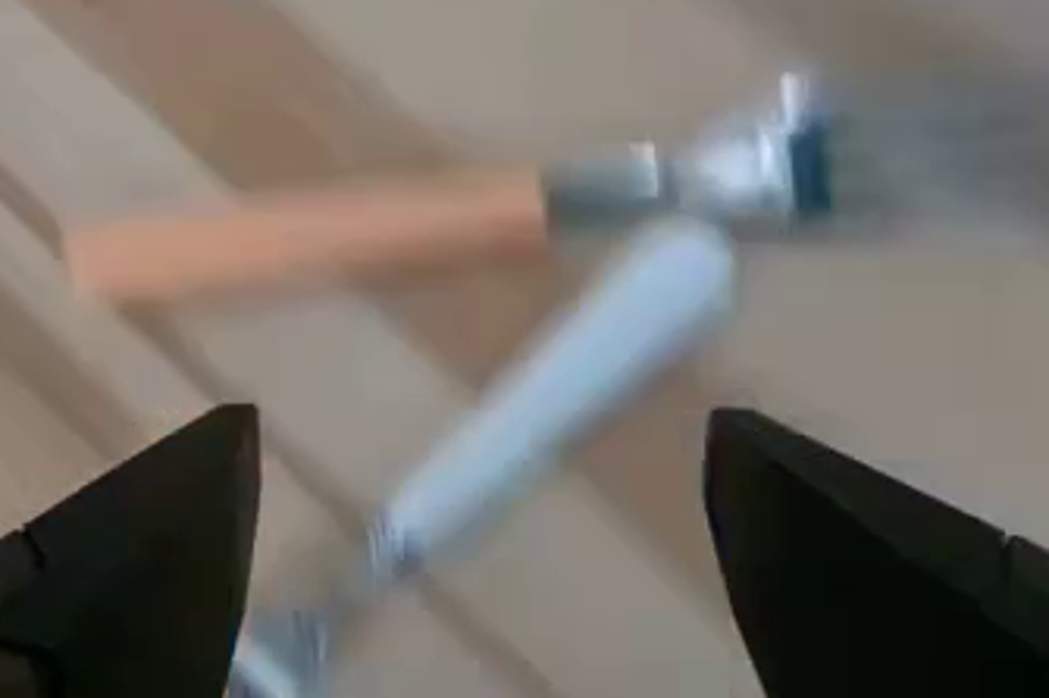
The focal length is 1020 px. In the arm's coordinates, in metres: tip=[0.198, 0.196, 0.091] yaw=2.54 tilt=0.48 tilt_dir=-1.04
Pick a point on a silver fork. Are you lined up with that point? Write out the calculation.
Silver fork: at (537, 414)
Going straight down, the gripper lands at: (653, 308)
Offset right in the picture ≈ -0.022 m
Offset up in the picture ≈ -0.023 m
Picture right, in the arm's axes = (cos(yaw), sin(yaw)) = (cos(2.54), sin(2.54)) = (-0.824, 0.566)
Picture up, in the arm's axes = (-sin(yaw), cos(yaw)) = (-0.566, -0.824)
Move = offset right · picture right + offset up · picture up = -0.022 · (-0.824, 0.566) + (-0.023) · (-0.566, -0.824) = (0.031, 0.007) m
Target = tip + move = (0.198, 0.196) + (0.031, 0.007) = (0.229, 0.203) m
Length of the move = √(0.031² + 0.007²) = 0.032 m
Lined up (within 0.02 m)? 0.032 ≥ 0.02, so no
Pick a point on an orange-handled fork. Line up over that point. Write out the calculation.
Orange-handled fork: at (314, 233)
Going straight down, the gripper lands at: (653, 308)
Offset right in the picture ≈ -0.071 m
Offset up in the picture ≈ 0.010 m
Picture right, in the arm's axes = (cos(yaw), sin(yaw)) = (cos(2.54), sin(2.54)) = (-0.824, 0.566)
Picture up, in the arm's axes = (-sin(yaw), cos(yaw)) = (-0.566, -0.824)
Move = offset right · picture right + offset up · picture up = -0.071 · (-0.824, 0.566) + 0.010 · (-0.566, -0.824) = (0.053, -0.048) m
Target = tip + move = (0.198, 0.196) + (0.053, -0.048) = (0.251, 0.148) m
Length of the move = √(0.053² + (-0.048)²) = 0.072 m
Already lined up (within 0.02 m)? 0.072 ≥ 0.02, so no
